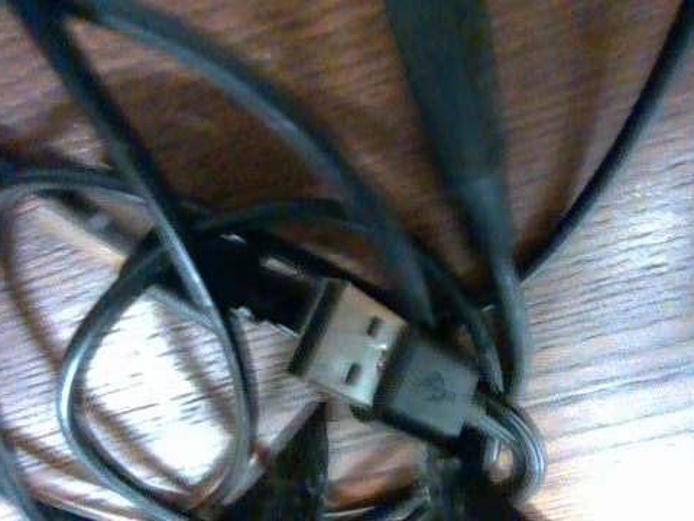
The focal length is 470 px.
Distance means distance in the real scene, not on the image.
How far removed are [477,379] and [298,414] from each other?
41 millimetres

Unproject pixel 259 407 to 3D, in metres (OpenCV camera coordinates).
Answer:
(-0.018, 0.030, 0.098)

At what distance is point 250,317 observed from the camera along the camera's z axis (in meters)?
0.079

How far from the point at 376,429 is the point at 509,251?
0.050 meters

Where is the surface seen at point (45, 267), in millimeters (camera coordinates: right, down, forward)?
(-49, 1, 81)

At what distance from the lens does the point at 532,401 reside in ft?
0.312

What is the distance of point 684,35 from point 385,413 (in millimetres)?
65

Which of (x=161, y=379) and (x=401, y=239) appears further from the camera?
(x=161, y=379)

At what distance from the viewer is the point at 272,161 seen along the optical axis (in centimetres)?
7.1

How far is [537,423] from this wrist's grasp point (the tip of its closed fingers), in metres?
0.034

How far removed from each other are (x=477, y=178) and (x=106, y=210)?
0.187 ft

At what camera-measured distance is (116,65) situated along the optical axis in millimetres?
64

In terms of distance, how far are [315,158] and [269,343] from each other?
0.128ft

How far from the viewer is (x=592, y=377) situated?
91mm

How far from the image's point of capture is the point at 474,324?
79 mm

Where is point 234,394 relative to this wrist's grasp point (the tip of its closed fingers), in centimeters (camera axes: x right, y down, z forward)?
(-3.0, -0.7, 0.1)

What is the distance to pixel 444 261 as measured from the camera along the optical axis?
0.078 metres

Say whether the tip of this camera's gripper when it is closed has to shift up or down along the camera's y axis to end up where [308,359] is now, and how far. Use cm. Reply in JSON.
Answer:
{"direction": "up", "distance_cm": 2.0}

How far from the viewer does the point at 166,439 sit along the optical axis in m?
0.103

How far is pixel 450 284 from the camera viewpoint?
0.251 feet

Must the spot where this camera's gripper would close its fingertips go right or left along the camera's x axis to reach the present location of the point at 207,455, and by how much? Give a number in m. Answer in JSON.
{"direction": "left", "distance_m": 0.038}

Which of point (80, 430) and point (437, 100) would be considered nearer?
point (437, 100)

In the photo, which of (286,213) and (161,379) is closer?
(286,213)

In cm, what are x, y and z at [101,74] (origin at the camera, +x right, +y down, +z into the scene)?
(-3.2, -2.5, 6.5)
